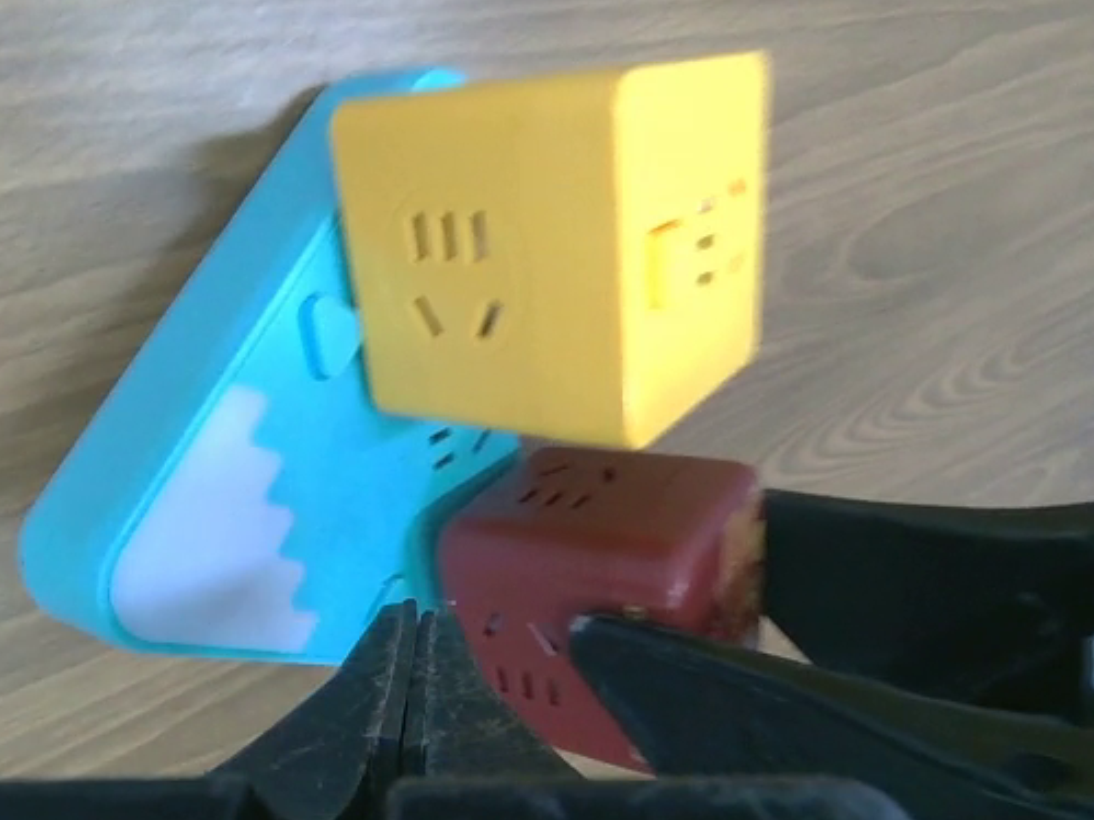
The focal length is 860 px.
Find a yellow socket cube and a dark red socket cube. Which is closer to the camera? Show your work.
Yellow socket cube: at (557, 231), depth ≈ 12.9 cm
Dark red socket cube: at (634, 533), depth ≈ 17.1 cm
Comparison: 12.9 < 17.1
Closer: yellow socket cube
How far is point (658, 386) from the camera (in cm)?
14.2
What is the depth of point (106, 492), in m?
0.149
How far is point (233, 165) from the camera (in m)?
0.190
